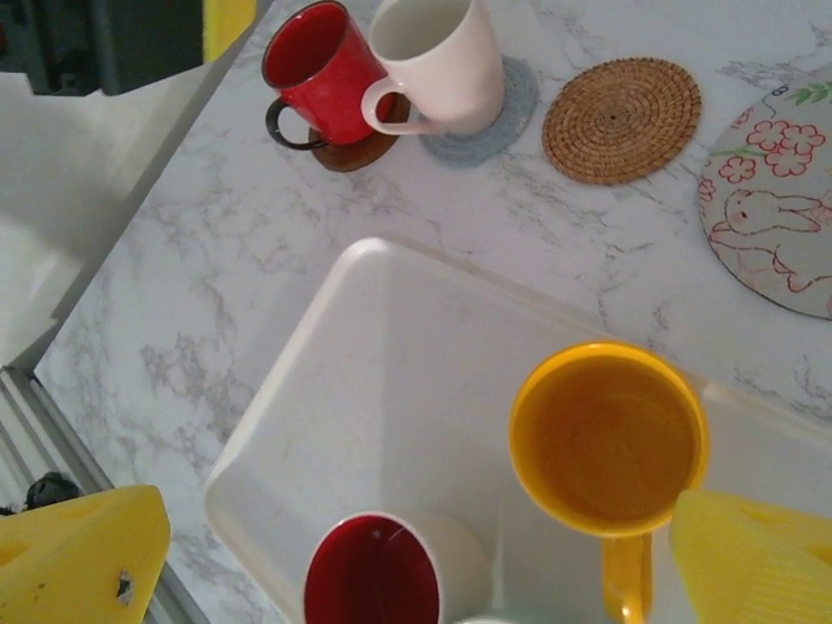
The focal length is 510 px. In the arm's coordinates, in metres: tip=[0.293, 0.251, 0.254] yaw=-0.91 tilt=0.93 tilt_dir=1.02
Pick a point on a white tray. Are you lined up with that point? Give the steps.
White tray: at (391, 391)
Spot straight below the gripper: (566, 529)
Offset right in the image ~ -0.135 m
Offset up in the image ~ 0.097 m
Image right, in the arm's axes = (cos(yaw), sin(yaw)) = (cos(-0.91), sin(-0.91)) = (0.614, -0.790)
Image up, in the arm's axes = (-sin(yaw), cos(yaw)) = (0.790, 0.614)
Move = offset right * image right + offset up * image up = -0.135 * (0.614, -0.790) + 0.097 * (0.790, 0.614) = (-0.006, 0.166) m
Target = tip + move = (0.293, 0.251) + (-0.006, 0.166) = (0.287, 0.417) m
Length of the move = sqrt((-0.006)**2 + 0.166**2) = 0.166 m
Lined up (within 0.02 m)? 0.166 >= 0.02, so no
